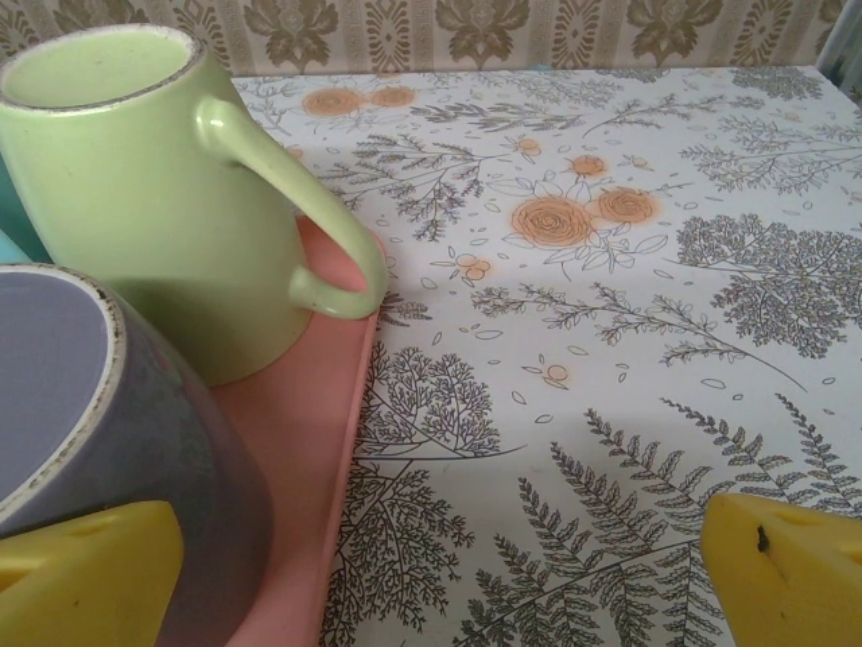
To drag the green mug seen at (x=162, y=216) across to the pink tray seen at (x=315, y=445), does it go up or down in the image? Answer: down
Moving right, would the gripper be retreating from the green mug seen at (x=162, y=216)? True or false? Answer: true
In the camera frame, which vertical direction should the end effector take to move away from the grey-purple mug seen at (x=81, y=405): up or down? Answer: down
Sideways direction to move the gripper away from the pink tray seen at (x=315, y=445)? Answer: right
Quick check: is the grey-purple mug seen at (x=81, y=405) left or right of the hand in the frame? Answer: left
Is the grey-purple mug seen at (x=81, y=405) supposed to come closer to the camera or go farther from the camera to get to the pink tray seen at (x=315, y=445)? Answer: farther
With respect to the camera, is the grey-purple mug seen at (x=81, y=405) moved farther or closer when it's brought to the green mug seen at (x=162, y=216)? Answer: farther
